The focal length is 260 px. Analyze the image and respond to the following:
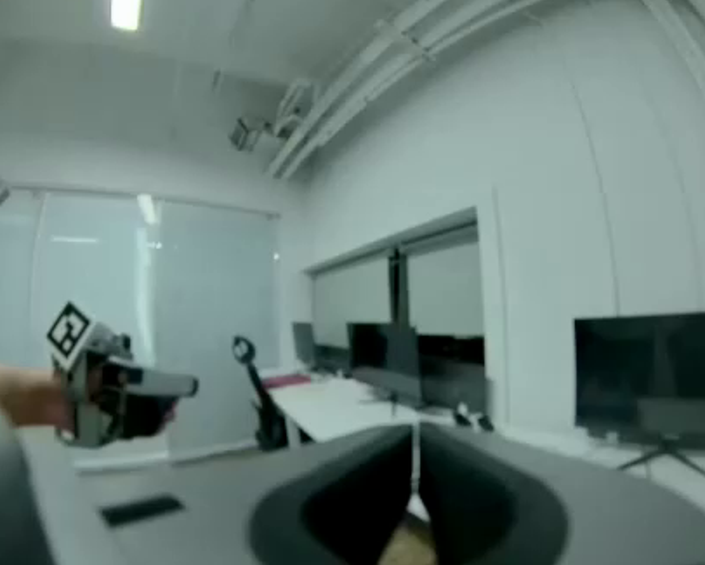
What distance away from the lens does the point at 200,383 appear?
2.336 metres

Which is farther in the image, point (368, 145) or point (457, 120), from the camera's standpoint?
point (368, 145)

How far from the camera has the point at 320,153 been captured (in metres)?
2.833

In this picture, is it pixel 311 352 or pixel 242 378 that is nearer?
pixel 311 352

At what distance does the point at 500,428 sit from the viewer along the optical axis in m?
0.867

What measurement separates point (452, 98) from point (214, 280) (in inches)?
98.20

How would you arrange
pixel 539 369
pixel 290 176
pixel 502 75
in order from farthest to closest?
pixel 290 176 → pixel 502 75 → pixel 539 369

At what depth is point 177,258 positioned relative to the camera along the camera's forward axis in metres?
2.373

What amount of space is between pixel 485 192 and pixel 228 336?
2510 mm

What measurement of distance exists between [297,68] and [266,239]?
1.755 m

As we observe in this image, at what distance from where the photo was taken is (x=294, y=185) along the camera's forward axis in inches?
117.55

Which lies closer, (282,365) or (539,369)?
(539,369)

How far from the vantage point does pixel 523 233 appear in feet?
3.156

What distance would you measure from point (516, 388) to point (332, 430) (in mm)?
836

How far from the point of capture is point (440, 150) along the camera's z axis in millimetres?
1401

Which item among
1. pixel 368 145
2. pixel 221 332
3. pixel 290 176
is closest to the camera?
pixel 368 145

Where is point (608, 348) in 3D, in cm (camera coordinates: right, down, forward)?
(70.5, 18.3, 50.0)

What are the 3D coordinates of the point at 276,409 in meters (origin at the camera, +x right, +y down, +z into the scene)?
(-0.536, 0.841, 1.688)

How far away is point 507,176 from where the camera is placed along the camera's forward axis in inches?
40.80

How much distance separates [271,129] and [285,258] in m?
1.327

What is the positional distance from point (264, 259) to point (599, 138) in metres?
2.844

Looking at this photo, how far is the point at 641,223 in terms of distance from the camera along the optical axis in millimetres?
562

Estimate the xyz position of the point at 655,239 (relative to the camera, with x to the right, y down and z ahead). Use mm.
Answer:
(1008, -173, 520)
